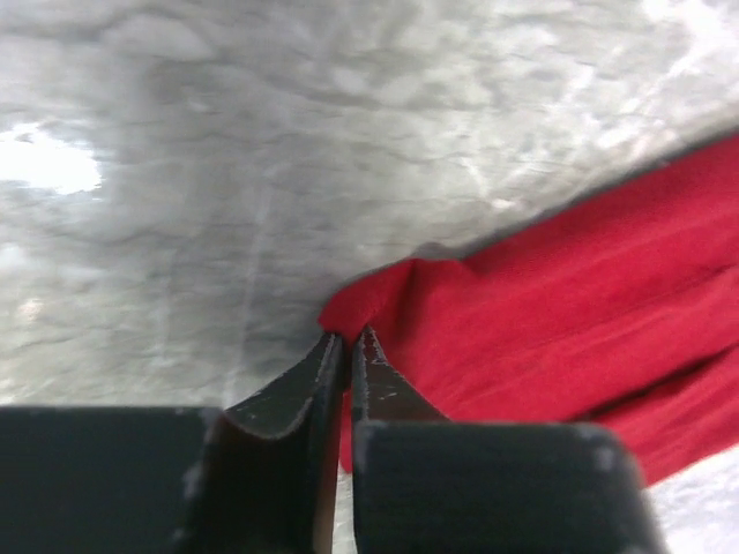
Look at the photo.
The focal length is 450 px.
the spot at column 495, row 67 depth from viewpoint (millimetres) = 122
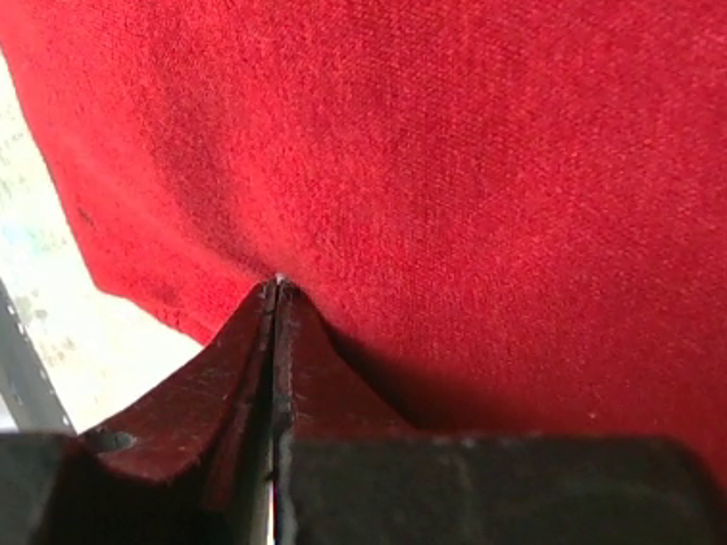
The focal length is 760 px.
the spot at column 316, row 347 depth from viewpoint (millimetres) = 109
